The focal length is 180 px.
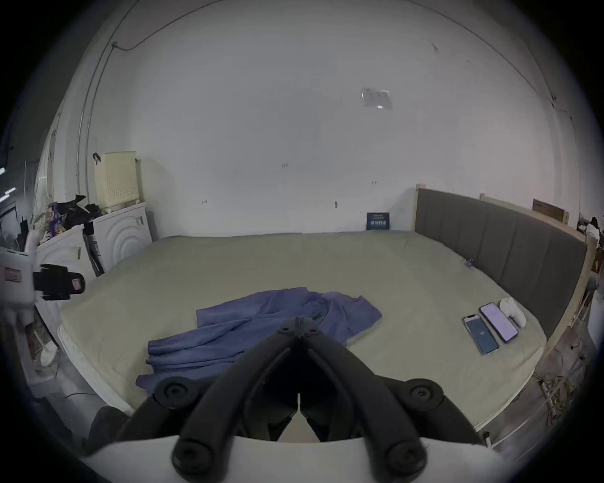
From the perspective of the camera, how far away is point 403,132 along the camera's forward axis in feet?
3.240

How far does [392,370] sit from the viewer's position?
0.280 m

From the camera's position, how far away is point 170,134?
1.038m

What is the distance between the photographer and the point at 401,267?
66.0 cm

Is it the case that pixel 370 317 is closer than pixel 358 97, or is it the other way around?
pixel 370 317

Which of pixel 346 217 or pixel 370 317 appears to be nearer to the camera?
pixel 370 317

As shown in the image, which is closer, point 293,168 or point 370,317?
point 370,317

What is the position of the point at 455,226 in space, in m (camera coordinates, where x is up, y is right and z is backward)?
(0.076, 0.761, -0.677)

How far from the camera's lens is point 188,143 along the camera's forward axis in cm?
107.1

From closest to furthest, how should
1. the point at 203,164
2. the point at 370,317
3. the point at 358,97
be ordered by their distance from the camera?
the point at 370,317, the point at 358,97, the point at 203,164

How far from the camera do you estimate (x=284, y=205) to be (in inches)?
47.53

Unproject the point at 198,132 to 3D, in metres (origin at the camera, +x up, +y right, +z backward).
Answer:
(0.827, -0.783, -1.045)

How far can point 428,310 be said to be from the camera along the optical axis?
1.358 ft

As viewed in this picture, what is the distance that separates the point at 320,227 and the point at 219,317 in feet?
3.086

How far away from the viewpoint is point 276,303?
49.4 cm

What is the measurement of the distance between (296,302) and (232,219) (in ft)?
3.194

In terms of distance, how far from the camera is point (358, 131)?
1022mm

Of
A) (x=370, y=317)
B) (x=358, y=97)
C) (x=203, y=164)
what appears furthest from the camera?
(x=203, y=164)

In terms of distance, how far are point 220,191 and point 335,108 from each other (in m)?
1.010

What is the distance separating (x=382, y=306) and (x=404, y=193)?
39.09 inches

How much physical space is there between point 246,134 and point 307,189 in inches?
22.99

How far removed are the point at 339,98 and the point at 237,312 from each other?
1.346m

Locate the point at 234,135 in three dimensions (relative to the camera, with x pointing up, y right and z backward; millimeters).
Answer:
(749, -480, -1060)
